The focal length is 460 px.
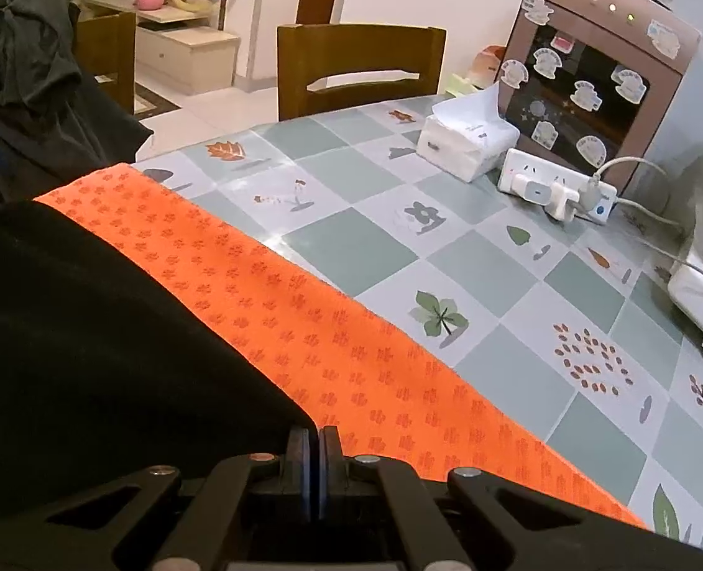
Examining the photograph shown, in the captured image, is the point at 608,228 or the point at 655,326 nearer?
the point at 655,326

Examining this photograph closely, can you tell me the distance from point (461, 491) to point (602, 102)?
70.0cm

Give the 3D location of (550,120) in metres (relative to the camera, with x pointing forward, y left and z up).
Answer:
(0.657, -0.319, 0.266)

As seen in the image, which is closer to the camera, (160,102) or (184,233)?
(184,233)

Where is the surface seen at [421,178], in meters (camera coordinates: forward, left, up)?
(0.573, -0.089, 0.137)

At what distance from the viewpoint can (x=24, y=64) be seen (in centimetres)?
45.3

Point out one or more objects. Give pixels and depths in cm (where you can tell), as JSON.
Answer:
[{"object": "tissue box", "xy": [470, 138], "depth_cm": 56.9}, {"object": "orange paw-print mat", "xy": [327, 343], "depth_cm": 33.9}, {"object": "power strip", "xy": [557, 188], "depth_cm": 56.5}, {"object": "black garment", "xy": [47, 343]}, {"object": "sticker-covered cabinet", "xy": [594, 70], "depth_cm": 57.2}, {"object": "wooden chair", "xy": [358, 70], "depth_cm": 76.4}]

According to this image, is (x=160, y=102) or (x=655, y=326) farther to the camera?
(x=160, y=102)

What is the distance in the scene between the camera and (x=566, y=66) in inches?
23.56

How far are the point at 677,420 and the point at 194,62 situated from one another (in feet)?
8.988

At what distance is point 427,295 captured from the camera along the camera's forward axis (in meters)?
0.417

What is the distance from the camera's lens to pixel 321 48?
662 mm

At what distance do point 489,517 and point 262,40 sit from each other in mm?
2944

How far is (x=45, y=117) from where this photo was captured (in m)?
0.497

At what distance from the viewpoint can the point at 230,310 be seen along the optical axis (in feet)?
1.133

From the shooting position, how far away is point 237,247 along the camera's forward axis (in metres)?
0.383

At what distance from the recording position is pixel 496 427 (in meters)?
0.316

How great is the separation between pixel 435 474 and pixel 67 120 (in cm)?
63.1
